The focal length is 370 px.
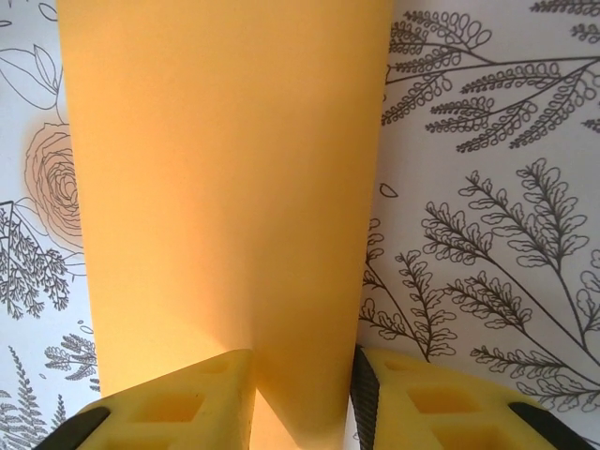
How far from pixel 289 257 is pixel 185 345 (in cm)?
4.7

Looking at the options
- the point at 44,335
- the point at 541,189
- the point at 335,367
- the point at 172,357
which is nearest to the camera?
the point at 541,189

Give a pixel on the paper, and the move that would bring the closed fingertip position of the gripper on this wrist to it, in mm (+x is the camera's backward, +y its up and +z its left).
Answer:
(225, 188), offset (4, 44, 20)

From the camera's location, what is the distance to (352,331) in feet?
0.287

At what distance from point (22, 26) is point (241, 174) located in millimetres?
78

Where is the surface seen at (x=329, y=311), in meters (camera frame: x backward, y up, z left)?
(-0.087, -0.021, -0.006)

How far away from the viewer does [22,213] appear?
121 millimetres

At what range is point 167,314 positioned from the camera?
4.23 inches

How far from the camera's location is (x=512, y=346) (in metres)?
0.079

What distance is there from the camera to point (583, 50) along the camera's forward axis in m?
0.062

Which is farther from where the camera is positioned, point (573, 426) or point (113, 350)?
point (113, 350)

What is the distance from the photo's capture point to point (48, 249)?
0.122m

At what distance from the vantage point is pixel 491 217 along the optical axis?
0.074 metres

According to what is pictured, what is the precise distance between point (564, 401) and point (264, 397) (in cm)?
7.1

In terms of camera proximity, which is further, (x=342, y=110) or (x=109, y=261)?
(x=109, y=261)

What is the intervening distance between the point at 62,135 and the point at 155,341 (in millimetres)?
67

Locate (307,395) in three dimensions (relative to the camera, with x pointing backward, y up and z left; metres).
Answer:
(-0.095, -0.044, -0.001)

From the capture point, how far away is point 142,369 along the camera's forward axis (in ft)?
0.389
